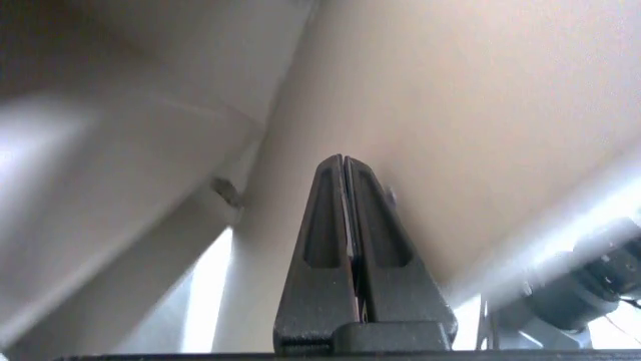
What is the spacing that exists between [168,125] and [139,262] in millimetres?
249

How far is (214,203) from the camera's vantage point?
66.0cm

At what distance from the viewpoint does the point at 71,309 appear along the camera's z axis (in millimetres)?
455

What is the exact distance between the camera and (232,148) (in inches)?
17.95

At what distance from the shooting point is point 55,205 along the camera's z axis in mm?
303

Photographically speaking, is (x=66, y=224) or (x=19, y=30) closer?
(x=66, y=224)

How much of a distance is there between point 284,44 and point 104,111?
0.803ft

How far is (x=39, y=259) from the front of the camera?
10.49 inches

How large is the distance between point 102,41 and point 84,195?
1.044 feet

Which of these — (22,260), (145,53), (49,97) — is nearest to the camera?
(22,260)

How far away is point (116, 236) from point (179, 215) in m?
0.32

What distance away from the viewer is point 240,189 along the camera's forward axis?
24.05 inches

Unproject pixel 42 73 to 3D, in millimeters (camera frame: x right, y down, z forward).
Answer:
(-352, -141, 412)

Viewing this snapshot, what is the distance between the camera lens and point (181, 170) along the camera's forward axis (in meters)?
0.40

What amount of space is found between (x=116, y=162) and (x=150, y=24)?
260 mm

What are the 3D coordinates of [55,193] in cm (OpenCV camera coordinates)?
(-25.3, 0.9, 31.1)

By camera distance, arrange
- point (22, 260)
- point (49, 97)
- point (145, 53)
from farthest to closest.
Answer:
point (145, 53) > point (49, 97) > point (22, 260)

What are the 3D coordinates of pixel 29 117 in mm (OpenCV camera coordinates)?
(-319, -73, 357)

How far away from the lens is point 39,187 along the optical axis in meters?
0.31

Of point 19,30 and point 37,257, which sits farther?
point 19,30

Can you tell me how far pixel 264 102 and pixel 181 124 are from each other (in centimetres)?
12.3

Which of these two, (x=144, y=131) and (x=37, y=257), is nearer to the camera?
(x=37, y=257)

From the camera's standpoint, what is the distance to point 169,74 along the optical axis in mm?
519
